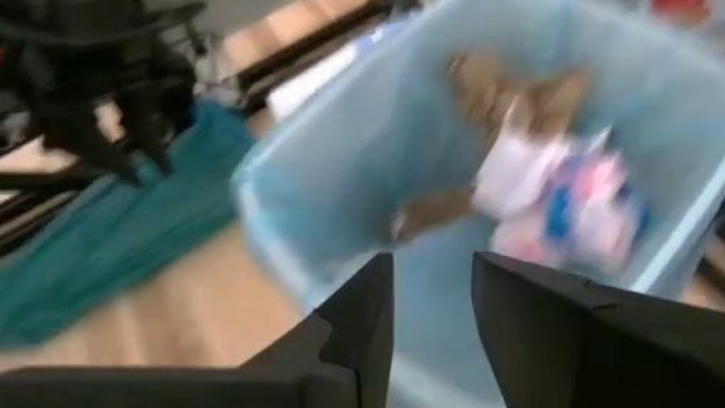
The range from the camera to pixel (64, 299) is 545 mm.
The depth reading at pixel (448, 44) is 277 mm.
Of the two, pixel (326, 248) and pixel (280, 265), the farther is pixel (326, 248).
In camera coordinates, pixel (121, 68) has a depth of 382 mm.
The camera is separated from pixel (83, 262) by 541 mm.
